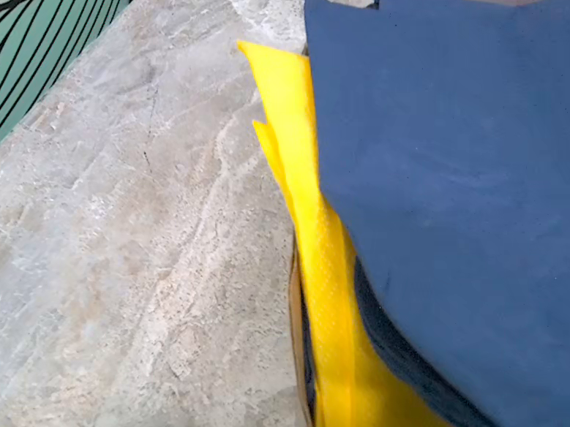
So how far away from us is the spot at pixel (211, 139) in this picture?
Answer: I'd estimate 27.4 centimeters.
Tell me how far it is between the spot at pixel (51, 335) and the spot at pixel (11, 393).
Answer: I get 2.5 centimeters.
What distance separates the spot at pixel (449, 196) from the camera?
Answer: 16.3 centimeters, roughly.
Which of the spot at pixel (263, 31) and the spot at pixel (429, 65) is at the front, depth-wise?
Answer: That would be the spot at pixel (429, 65).
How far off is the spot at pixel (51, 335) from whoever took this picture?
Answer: Depth: 19.1 centimeters.
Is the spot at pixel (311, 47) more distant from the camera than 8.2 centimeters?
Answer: Yep
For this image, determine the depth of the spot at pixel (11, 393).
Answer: Estimated at 17.5 centimeters.
